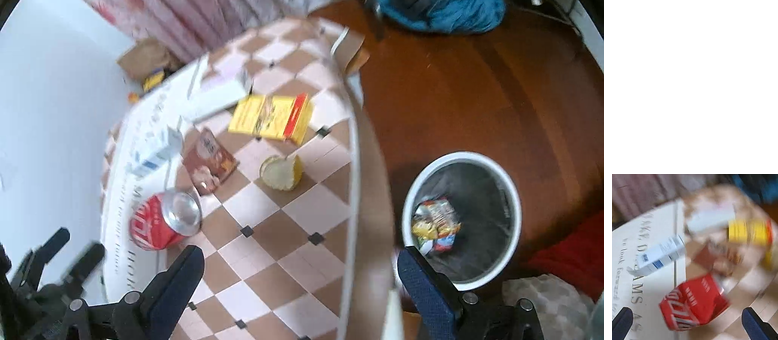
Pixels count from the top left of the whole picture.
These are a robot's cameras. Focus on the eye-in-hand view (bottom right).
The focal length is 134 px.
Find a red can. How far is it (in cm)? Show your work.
Position in the image: (695, 303)
Edges: (662, 316), (723, 290)
Span in pixels = √((723 - 662)² + (316 - 290)²) = 66 px
Physical span ≈ 9.2 cm
Distance = focal length · physical span / span in pixels = 134 · 9.2 / 66 = 18.7 cm
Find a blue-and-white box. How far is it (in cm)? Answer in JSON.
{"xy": [664, 254], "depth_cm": 26.3}
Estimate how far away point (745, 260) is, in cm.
24.9
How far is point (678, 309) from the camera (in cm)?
18.1
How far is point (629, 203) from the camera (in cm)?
72.1
